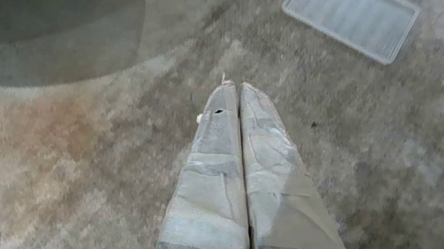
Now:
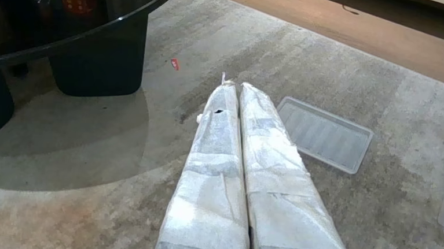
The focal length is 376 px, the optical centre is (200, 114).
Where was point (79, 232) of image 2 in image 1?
[74, 135]
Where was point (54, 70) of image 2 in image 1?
out of view
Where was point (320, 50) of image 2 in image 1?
out of view
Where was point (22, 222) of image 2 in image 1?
[11, 123]
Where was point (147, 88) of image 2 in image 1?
out of view
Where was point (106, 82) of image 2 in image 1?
out of view
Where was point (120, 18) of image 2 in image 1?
out of view
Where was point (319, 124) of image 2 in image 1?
out of view
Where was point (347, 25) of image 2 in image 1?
out of view
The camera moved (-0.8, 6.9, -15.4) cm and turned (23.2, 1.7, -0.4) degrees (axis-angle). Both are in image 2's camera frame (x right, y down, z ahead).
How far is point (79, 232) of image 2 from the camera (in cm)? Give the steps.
Same point in image 1: (74, 135)
Lens distortion: small
With the camera's turn undone = (74, 135) rotated by (-23.2, -1.7, 0.4) degrees = (45, 301)
Disparity in y = 301 - 232 = 69 px
Pixels from centre = 301 - 114 = 187 px
Depth = (focal length * move down - pixels from centre * move ahead) / disparity = (376 * 6.9 - 187 * (-15.4)) / 69 = (2594.4 - (-2879.8)) / 69 = 5474.2 / 69 = 79.3 cm
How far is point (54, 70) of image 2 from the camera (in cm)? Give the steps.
Same point in image 1: out of view, so can't triangulate
Estimated depth: about 106.1 cm
